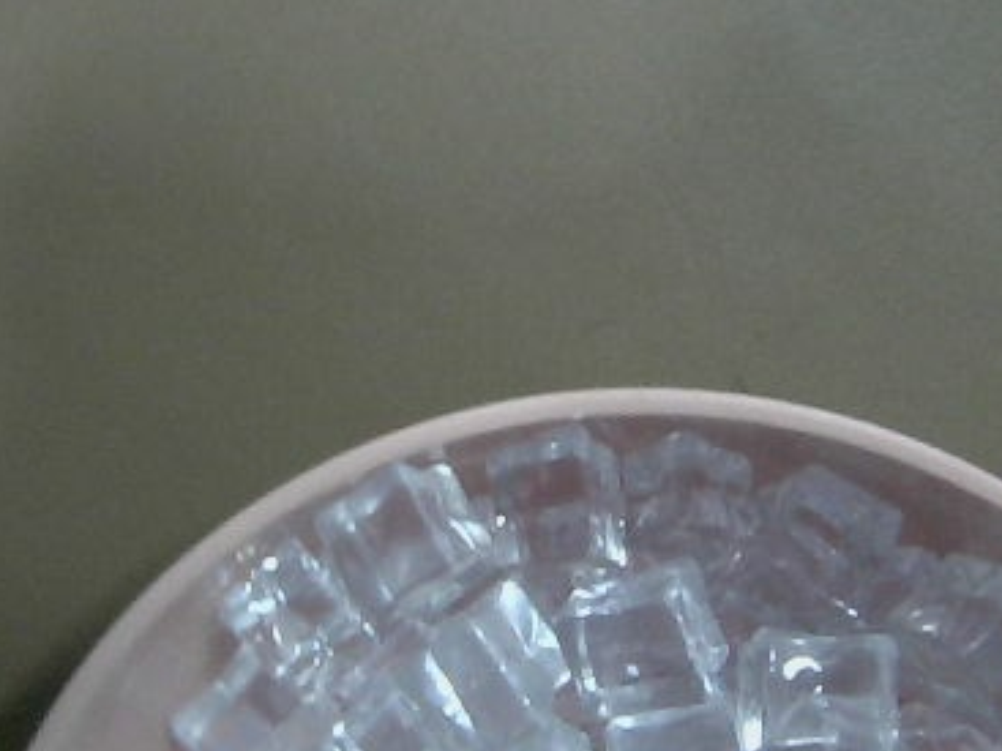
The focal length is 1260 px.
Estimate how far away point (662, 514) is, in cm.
23.1
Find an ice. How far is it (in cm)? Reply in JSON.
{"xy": [642, 640], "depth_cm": 22.5}
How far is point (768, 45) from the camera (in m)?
0.267
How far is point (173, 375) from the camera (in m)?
0.274
